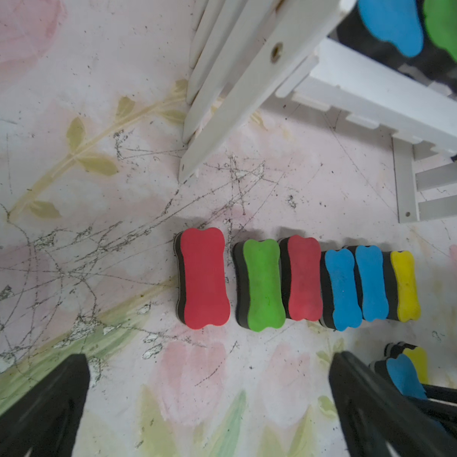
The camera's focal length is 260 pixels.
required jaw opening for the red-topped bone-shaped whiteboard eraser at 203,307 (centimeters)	3.6
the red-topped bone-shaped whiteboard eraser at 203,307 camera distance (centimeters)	19.5
